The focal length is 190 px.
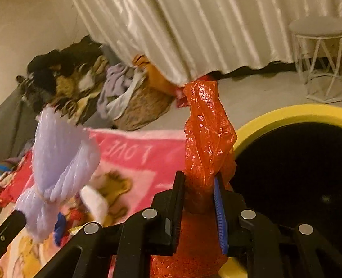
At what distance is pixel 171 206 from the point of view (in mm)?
87

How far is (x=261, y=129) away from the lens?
0.846 feet

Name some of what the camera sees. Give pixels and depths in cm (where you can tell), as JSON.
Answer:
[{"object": "orange plastic bag", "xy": [207, 140], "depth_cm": 11.2}, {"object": "white wire stool", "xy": [323, 60]}]

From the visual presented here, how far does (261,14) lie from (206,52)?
51.2cm

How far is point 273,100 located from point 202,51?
2.142ft

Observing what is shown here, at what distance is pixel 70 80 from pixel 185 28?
43.93 inches

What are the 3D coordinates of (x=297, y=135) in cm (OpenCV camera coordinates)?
(19.1, -0.4, 24.3)

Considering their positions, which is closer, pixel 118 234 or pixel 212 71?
pixel 118 234

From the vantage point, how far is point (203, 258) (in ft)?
0.31

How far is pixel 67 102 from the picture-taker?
1.57 meters

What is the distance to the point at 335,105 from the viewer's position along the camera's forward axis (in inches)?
29.52

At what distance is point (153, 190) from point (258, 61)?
1219 mm

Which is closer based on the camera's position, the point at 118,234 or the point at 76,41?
the point at 118,234

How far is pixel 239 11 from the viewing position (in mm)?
947

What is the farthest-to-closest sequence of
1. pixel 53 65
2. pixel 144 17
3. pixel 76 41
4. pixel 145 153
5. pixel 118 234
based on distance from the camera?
pixel 76 41 > pixel 53 65 > pixel 144 17 > pixel 145 153 > pixel 118 234

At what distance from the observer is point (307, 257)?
4.3 centimetres

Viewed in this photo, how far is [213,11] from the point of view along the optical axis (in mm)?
1045

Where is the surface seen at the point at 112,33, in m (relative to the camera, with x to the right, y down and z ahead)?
(-0.609, -1.008, 1.602)
